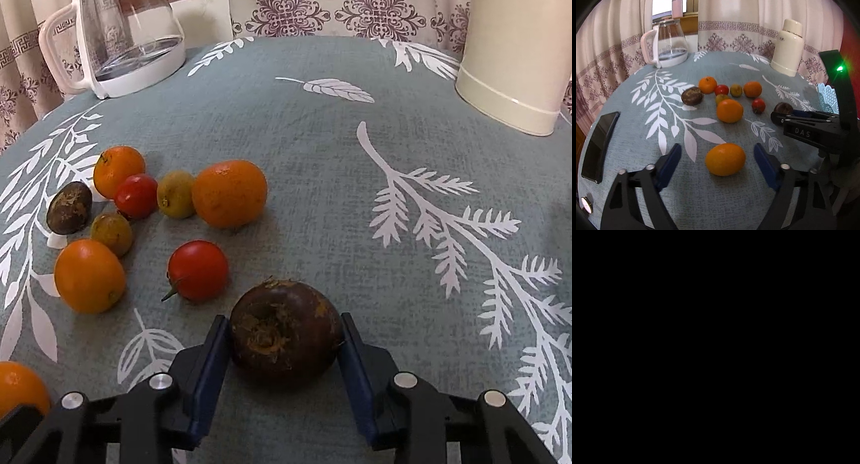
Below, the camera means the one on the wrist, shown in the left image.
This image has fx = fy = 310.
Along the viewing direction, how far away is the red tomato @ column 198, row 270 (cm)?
From the lens, the red tomato @ column 198, row 270 is about 13.0 cm away.
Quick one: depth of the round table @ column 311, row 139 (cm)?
The picture puts the round table @ column 311, row 139 at a depth of 21.2 cm.
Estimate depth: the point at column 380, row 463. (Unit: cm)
The point at column 380, row 463 is at a depth of 8.5 cm.
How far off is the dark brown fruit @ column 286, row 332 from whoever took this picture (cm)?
From the viewpoint of this photo, the dark brown fruit @ column 286, row 332 is 9.9 cm away.
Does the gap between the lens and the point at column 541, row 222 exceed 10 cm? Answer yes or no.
yes
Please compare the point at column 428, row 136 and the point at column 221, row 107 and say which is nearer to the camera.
Looking at the point at column 428, row 136 and the point at column 221, row 107, the camera sits closer to the point at column 428, row 136.
